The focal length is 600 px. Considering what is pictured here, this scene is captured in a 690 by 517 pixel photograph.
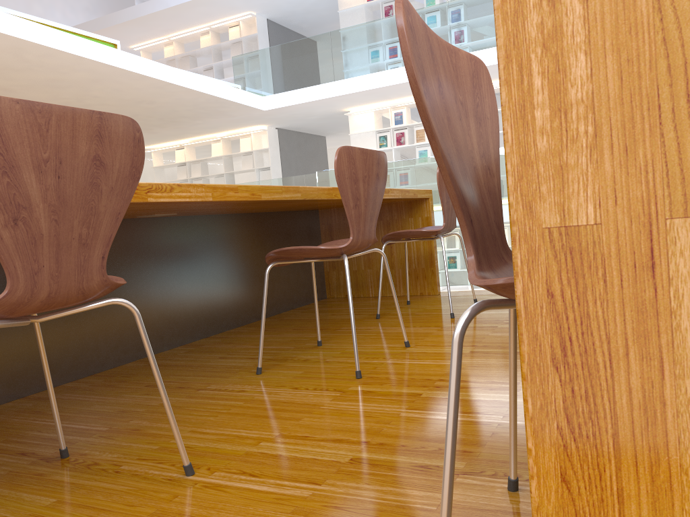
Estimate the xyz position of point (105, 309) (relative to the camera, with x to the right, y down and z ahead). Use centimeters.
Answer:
(-89, 19, 222)

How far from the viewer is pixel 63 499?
1112mm

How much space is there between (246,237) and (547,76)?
9.29 ft

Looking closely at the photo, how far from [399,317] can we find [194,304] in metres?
1.02

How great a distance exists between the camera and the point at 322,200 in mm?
2374

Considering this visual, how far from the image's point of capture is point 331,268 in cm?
371

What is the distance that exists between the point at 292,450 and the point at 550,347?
106 centimetres

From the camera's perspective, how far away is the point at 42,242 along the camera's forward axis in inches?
37.0

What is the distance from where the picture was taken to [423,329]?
8.00ft

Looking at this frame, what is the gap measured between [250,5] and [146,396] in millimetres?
9836

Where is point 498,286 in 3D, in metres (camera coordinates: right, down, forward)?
(0.15, 0.03, 0.59)

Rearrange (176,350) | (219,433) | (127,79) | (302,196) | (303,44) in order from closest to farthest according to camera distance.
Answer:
(219,433)
(302,196)
(176,350)
(127,79)
(303,44)

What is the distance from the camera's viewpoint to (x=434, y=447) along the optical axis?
120cm

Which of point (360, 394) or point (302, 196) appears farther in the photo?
point (302, 196)

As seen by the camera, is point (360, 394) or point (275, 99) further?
point (275, 99)

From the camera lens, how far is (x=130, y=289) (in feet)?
7.65

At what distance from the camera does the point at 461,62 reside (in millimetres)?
824

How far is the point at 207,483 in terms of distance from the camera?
1.12 m

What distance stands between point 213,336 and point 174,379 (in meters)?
0.77

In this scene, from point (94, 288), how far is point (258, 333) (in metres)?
1.68

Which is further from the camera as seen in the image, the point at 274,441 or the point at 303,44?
the point at 303,44

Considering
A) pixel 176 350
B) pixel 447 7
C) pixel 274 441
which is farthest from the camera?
pixel 447 7

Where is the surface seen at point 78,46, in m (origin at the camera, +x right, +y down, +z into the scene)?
(-2.98, -2.37, 6.68)
